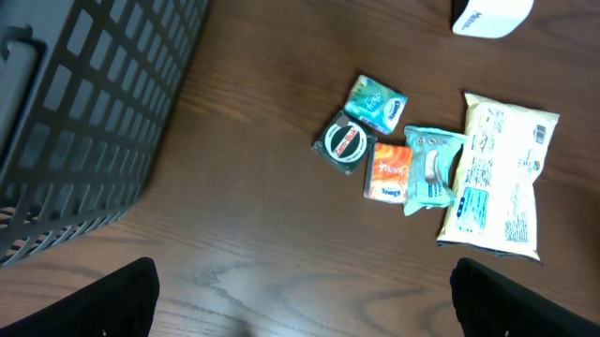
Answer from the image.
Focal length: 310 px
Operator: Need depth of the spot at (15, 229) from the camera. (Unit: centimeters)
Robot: 17.6
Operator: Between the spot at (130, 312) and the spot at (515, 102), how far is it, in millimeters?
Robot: 540
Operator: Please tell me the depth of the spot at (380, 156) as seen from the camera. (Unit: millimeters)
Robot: 400
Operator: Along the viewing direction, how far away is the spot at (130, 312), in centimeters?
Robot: 8.2
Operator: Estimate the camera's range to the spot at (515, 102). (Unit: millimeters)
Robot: 453
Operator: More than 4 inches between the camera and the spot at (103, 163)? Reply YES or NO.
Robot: YES
